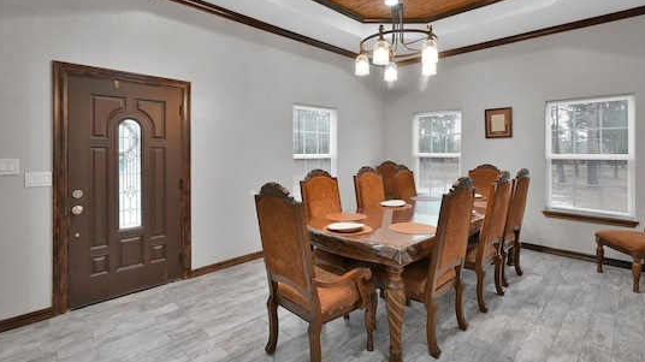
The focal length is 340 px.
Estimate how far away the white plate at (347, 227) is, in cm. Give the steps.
Endpoints: (326, 227), (363, 227)
True size: about 26.1 cm
Apparent size = 363 - 326 = 37 px
Distance = focal length * true size / apparent size = 340 * 26.1 / 37 = 239.8 cm
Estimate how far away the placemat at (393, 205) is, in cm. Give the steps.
Endpoints: (379, 205), (411, 205)
True size: about 31.8 cm
Apparent size = 411 - 379 = 32 px
Distance = focal length * true size / apparent size = 340 * 31.8 / 32 = 337.9 cm
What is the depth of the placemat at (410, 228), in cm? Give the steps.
Endpoints: (390, 226), (435, 231)
True size: about 33.1 cm
Apparent size = sqrt((435 - 390)^2 + (231 - 226)^2) = 45 px
Distance = focal length * true size / apparent size = 340 * 33.1 / 45 = 250.1 cm
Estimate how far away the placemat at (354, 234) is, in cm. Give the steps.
Endpoints: (324, 230), (372, 228)
True size: about 33.5 cm
Apparent size = sqrt((372 - 324)^2 + (230 - 228)^2) = 48 px
Distance = focal length * true size / apparent size = 340 * 33.5 / 48 = 237.3 cm
